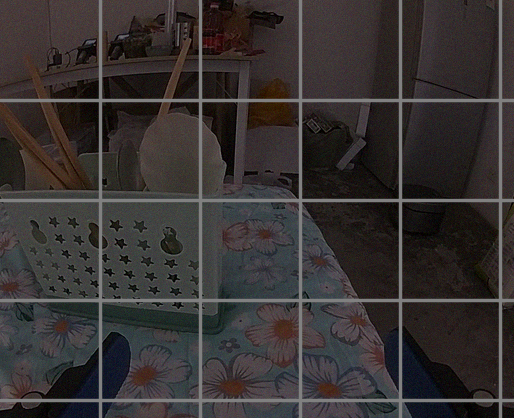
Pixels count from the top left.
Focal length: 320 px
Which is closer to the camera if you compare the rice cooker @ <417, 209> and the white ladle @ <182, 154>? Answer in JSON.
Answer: {"result": "white ladle"}
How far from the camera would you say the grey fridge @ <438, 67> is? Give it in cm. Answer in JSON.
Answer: {"result_cm": 150.3}
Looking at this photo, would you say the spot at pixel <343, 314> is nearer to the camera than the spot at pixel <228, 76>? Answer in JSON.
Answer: {"result": true}
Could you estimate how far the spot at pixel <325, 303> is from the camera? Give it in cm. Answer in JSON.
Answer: {"result_cm": 29.7}
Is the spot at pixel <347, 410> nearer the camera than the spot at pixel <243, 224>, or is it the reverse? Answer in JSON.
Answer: {"result": "spot at pixel <347, 410>"}
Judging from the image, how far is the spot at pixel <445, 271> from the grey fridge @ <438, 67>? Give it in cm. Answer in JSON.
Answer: {"result_cm": 117.9}
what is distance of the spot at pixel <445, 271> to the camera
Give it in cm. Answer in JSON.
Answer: {"result_cm": 120.0}
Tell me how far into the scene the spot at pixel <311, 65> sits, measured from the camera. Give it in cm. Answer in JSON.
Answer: {"result_cm": 203.5}
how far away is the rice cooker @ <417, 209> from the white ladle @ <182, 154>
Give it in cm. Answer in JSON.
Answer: {"result_cm": 139.8}
